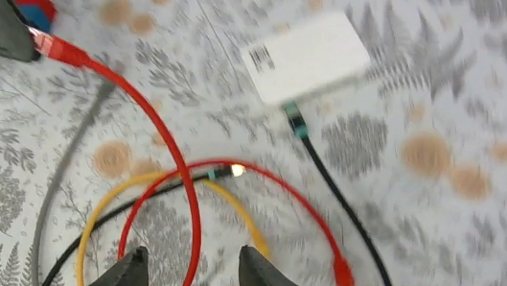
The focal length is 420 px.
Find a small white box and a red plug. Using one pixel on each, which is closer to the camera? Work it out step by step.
Small white box: pixel (313, 56), depth ~ 38.0 cm
Red plug: pixel (344, 280), depth ~ 33.1 cm
Depths: 33.1 < 38.0
Answer: red plug
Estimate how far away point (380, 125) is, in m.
0.372
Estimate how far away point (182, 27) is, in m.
0.445
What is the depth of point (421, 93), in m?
0.373
